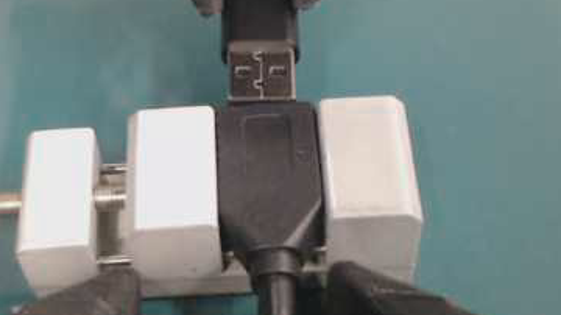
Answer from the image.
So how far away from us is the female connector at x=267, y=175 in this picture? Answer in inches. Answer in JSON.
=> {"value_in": 6}
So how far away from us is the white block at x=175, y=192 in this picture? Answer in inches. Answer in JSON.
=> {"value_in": 5}
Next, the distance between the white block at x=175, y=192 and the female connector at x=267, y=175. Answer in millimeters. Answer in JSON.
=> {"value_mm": 15}
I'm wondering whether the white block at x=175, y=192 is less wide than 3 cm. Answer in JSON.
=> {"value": true}
